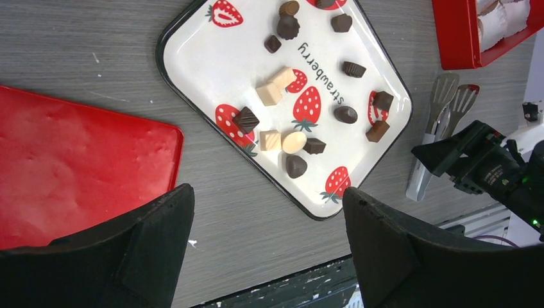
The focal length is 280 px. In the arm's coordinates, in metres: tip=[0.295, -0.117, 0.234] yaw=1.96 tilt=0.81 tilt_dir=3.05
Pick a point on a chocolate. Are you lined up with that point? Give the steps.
Chocolate: pixel (246, 121)
Spot straight below the gripper: (193, 142)
Gap right in the image ≈ 0.063 m
Gap up in the image ≈ 0.025 m
Image right, in the arm's axes = (cos(yaw), sin(yaw)) = (cos(1.96), sin(1.96)) = (-0.379, 0.925)
Image up, in the arm's axes = (-sin(yaw), cos(yaw)) = (-0.925, -0.379)
Move = gap right × image right + gap up × image up = 0.063 × (-0.379, 0.925) + 0.025 × (-0.925, -0.379) = (-0.047, 0.049) m
Goal = tip + move = (0.295, -0.117) + (-0.047, 0.049) = (0.248, -0.068) m
Distance to move = √((-0.047)² + 0.049²) = 0.068 m
Lined up (within 0.02 m)? 0.068 ≥ 0.02, so no
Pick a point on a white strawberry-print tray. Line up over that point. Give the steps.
White strawberry-print tray: pixel (216, 62)
Spot straight below the gripper: (193, 142)
Gap right in the image ≈ 0.030 m
Gap up in the image ≈ 0.096 m
Image right, in the arm's axes = (cos(yaw), sin(yaw)) = (cos(1.96), sin(1.96)) = (-0.379, 0.925)
Image up, in the arm's axes = (-sin(yaw), cos(yaw)) = (-0.925, -0.379)
Move = gap right × image right + gap up × image up = 0.030 × (-0.379, 0.925) + 0.096 × (-0.925, -0.379) = (-0.100, -0.009) m
Goal = tip + move = (0.295, -0.117) + (-0.100, -0.009) = (0.195, -0.126) m
Distance to move = √((-0.100)² + (-0.009)²) = 0.100 m
Lined up before the move (within 0.02 m)? 0.100 ≥ 0.02, so no
